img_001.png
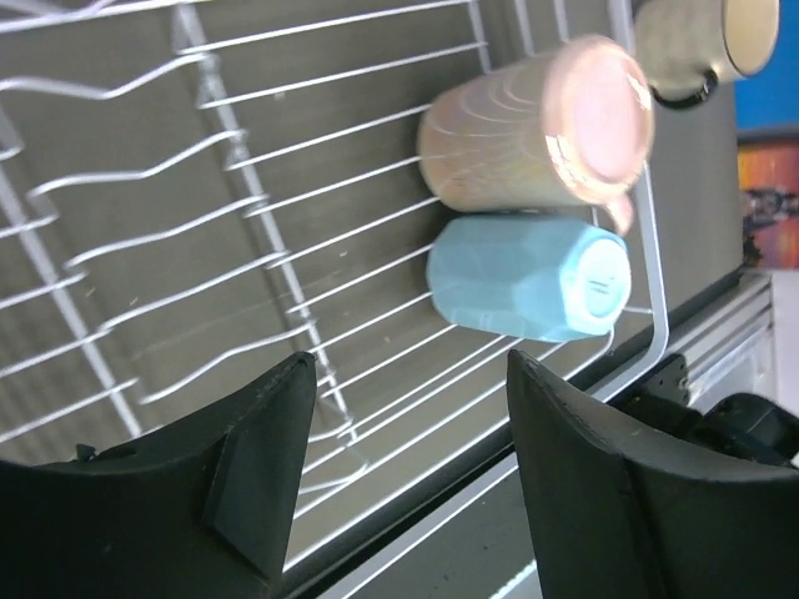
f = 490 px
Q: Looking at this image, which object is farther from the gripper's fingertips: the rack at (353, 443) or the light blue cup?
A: The rack
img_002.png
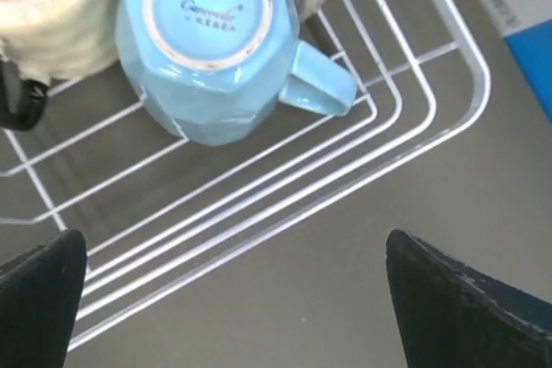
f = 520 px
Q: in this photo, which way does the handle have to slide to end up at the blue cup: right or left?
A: Left
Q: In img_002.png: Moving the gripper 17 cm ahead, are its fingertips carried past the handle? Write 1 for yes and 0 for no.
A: 1
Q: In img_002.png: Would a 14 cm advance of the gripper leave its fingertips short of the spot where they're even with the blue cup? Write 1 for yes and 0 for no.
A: 0
